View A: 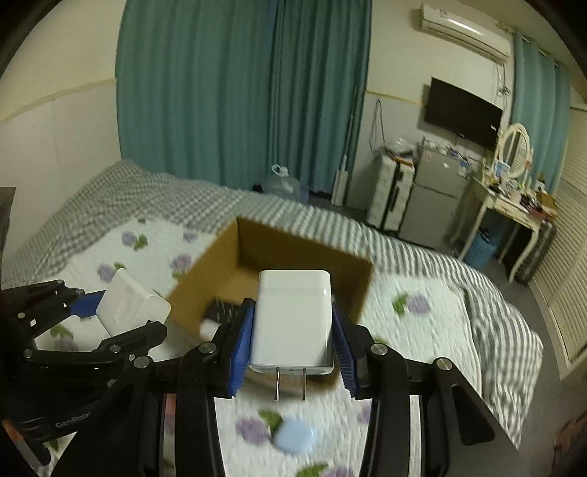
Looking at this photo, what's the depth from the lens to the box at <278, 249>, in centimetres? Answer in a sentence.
The box at <278, 249> lies at roughly 35.7 cm from the camera.
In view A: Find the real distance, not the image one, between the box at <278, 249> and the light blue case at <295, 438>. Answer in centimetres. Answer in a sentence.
The Euclidean distance from the box at <278, 249> to the light blue case at <295, 438> measures 27.8 cm.
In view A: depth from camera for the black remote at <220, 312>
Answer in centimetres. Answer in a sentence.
The z-distance from the camera to the black remote at <220, 312> is 32.2 cm.
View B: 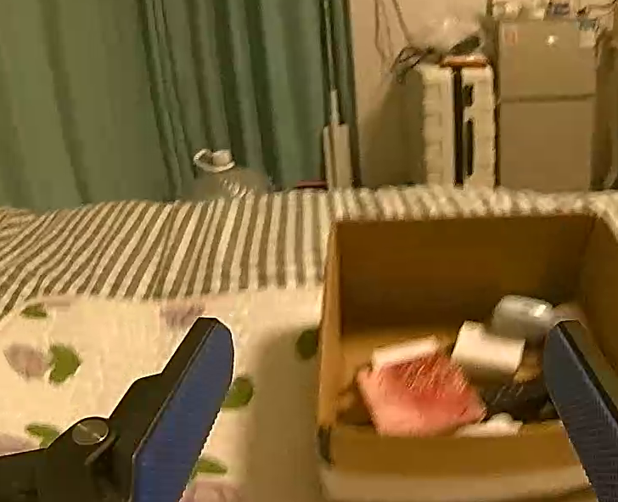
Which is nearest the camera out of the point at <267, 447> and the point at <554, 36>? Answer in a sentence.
Depth-wise, of the point at <267, 447> and the point at <554, 36>, the nearer is the point at <267, 447>.
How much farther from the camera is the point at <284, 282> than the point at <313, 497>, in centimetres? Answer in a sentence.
Depth-wise, the point at <284, 282> exceeds the point at <313, 497> by 16.4 cm.
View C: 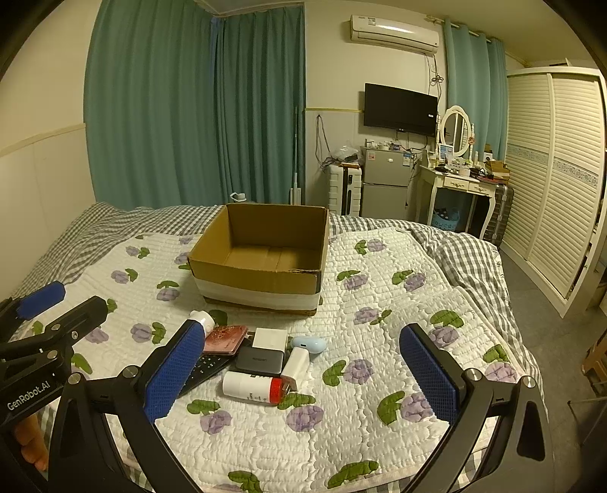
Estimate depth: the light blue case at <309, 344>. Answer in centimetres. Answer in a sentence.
Looking through the camera, the light blue case at <309, 344> is about 32.6 cm away.
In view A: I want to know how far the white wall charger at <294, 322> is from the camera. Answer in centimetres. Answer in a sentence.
The z-distance from the camera to the white wall charger at <294, 322> is 10.2 cm.
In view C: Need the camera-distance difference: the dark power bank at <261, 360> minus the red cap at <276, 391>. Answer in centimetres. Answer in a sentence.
The distance from the camera to the dark power bank at <261, 360> exceeds that to the red cap at <276, 391> by 4.0 cm.
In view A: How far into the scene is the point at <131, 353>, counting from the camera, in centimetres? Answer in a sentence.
Looking through the camera, the point at <131, 353> is about 9.5 cm away.
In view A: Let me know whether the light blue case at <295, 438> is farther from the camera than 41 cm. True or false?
False
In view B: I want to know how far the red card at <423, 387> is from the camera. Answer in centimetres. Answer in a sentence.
The red card at <423, 387> lies at roughly 34.3 cm from the camera.
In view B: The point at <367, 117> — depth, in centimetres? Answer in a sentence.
In camera coordinates, the point at <367, 117> has a depth of 222.7 cm.
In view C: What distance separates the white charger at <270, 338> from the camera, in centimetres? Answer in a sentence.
Seen from the camera, the white charger at <270, 338> lies at a depth of 34.2 cm.
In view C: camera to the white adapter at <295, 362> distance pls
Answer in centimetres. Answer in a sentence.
Measured from the camera, the white adapter at <295, 362> is 29.3 cm away.
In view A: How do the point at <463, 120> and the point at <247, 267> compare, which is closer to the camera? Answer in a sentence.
Looking at the point at <463, 120> and the point at <247, 267>, what sits nearer the lens is the point at <247, 267>.
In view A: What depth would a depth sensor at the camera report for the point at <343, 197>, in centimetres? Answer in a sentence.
The estimated depth of the point at <343, 197> from the camera is 222.2 cm.
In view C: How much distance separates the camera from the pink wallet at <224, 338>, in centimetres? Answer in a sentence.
The distance between the lens and the pink wallet at <224, 338> is 33.1 cm.
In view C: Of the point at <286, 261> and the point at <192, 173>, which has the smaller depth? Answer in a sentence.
Of the point at <286, 261> and the point at <192, 173>, the shallower in depth is the point at <286, 261>.
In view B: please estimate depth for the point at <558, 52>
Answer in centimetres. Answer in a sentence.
The distance from the camera to the point at <558, 52> is 164.0 cm.
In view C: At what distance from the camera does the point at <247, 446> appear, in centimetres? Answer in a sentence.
Looking through the camera, the point at <247, 446> is about 19.4 cm away.
